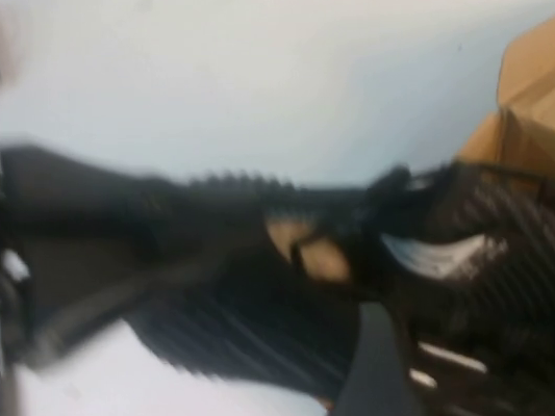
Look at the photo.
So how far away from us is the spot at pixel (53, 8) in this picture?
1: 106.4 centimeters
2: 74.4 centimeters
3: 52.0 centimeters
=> 2
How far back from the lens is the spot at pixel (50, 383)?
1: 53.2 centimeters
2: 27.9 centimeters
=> 1
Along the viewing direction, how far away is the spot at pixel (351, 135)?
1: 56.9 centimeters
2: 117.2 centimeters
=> 1
